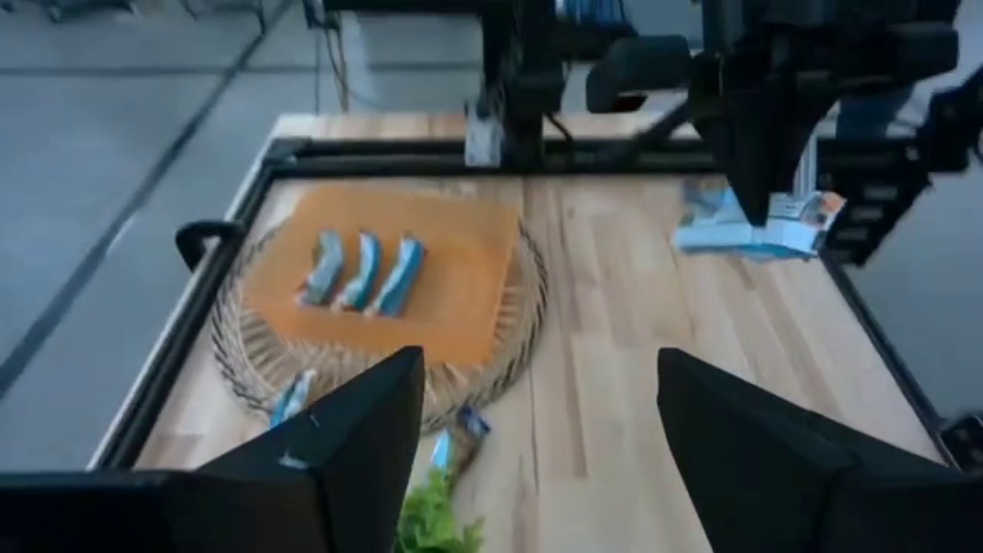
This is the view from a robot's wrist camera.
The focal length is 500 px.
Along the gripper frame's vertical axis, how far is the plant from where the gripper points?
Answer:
Down 174 mm.
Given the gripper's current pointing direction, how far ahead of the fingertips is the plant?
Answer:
Approximately 121 mm.
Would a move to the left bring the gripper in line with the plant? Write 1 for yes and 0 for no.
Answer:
1
